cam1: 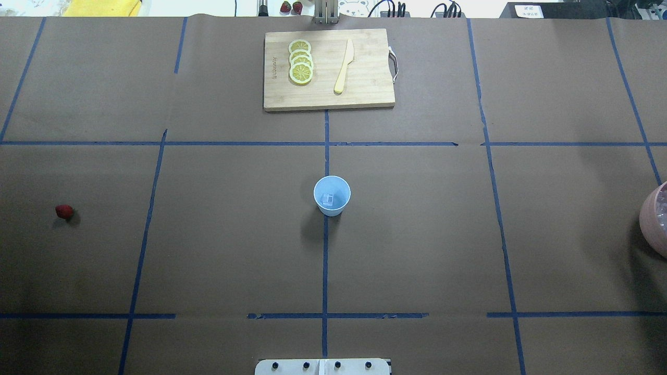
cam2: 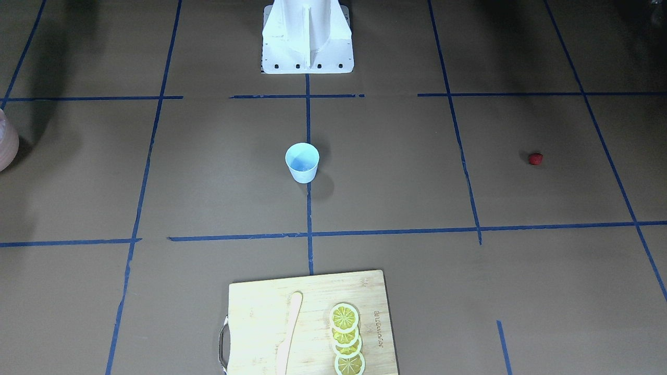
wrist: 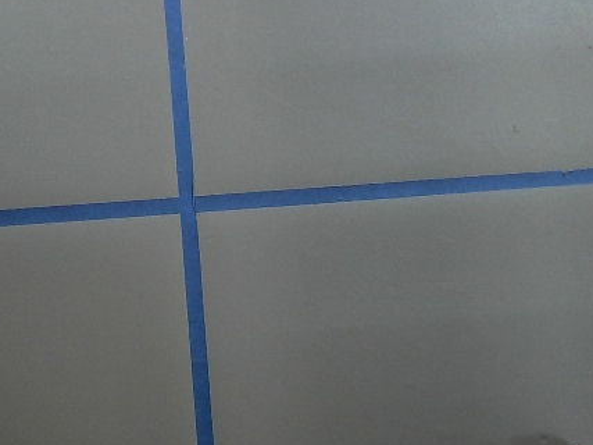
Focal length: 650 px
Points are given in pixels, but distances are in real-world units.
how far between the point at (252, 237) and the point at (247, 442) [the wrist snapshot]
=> approximately 122 mm
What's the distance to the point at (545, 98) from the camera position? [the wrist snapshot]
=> approximately 420 mm
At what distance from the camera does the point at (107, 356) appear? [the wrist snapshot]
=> approximately 369 mm
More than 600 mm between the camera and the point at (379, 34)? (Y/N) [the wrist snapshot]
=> N
